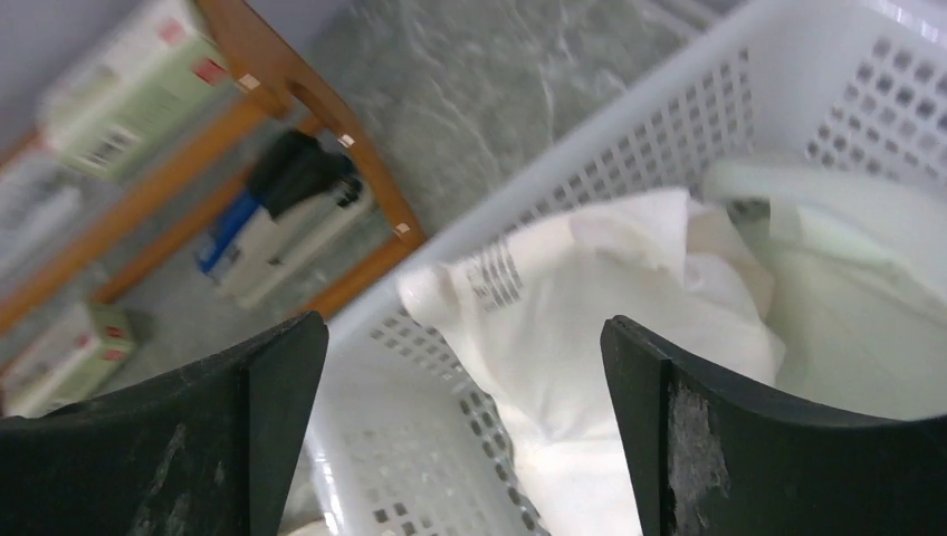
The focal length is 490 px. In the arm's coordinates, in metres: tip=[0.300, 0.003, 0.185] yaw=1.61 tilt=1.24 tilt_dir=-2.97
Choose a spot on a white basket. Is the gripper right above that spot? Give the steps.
White basket: at (813, 80)
Going straight down, the gripper lands at: (526, 359)
Gap right in the picture ~ 0.146 m
Gap up in the picture ~ 0.144 m
Picture right, in the arm's axes = (cos(yaw), sin(yaw)) = (cos(1.61), sin(1.61)) = (-0.039, 0.999)
Picture up, in the arm's axes = (-sin(yaw), cos(yaw)) = (-0.999, -0.039)
Move = gap right * picture right + gap up * picture up = 0.146 * (-0.039, 0.999) + 0.144 * (-0.999, -0.039) = (-0.150, 0.140) m
Goal = tip + move = (0.300, 0.003) + (-0.150, 0.140) = (0.150, 0.143) m
Length of the move = sqrt((-0.150)**2 + 0.140**2) = 0.205 m
Lined up (within 0.02 m)? 0.205 >= 0.02, so no
